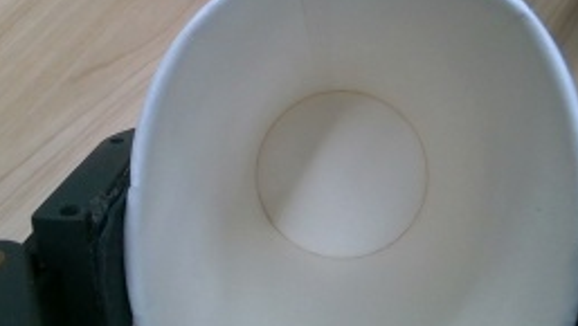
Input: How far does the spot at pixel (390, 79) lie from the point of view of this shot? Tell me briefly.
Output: From where the picture was taken, the spot at pixel (390, 79) is about 4.1 in away.
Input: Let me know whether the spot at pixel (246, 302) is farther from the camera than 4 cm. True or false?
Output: true
